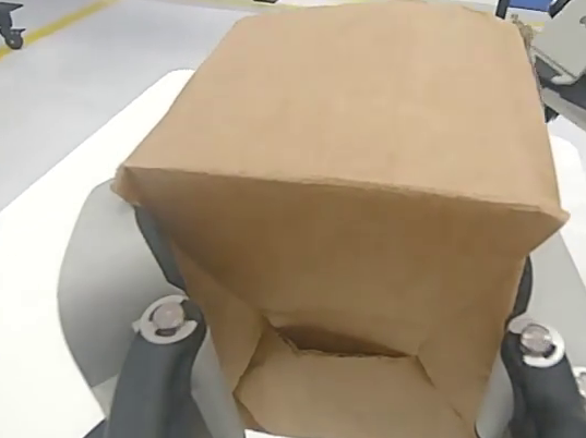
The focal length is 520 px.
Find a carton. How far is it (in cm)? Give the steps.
Pixel: (355, 151)
Endpoints: (114, 192), (544, 239)
Size in the image = sqrt((544 - 114)^2 + (239 - 192)^2) = 433 px
True size: about 7.8 cm
Distance from the camera = focal length * true size / size in the image = 520 * 7.8 / 433 = 9.4 cm
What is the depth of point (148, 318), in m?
0.085
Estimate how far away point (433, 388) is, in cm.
11.5
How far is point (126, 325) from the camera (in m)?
0.087
